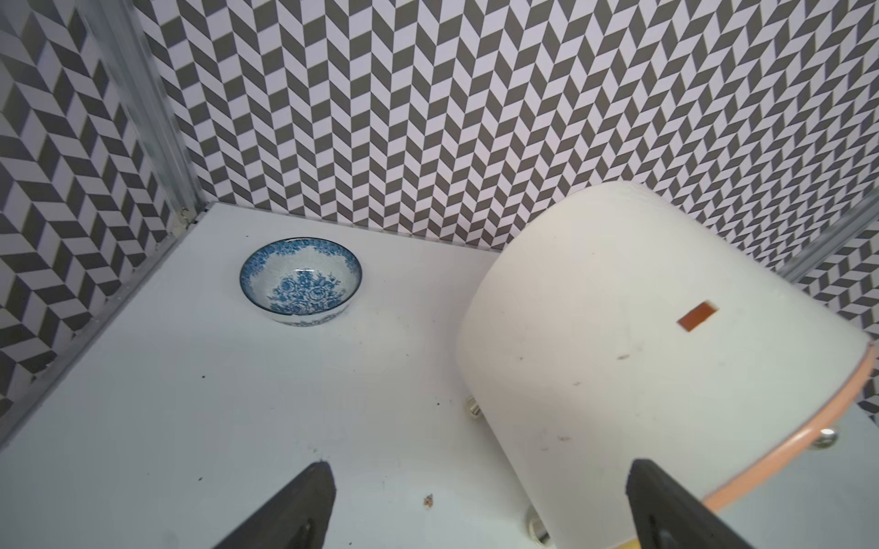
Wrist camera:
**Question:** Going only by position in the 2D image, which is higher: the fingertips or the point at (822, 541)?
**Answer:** In the 2D image, the fingertips appear higher than the point at (822, 541).

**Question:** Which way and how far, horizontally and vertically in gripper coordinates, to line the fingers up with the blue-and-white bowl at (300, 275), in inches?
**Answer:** It's 8.2 inches to the left and 2.7 inches down in the gripper's frame.

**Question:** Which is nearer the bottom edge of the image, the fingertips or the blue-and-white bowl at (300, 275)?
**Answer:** The fingertips are closer to the bottom edge than the blue-and-white bowl at (300, 275).

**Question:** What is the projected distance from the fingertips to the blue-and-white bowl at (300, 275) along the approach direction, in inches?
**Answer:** It's 11.6 inches.

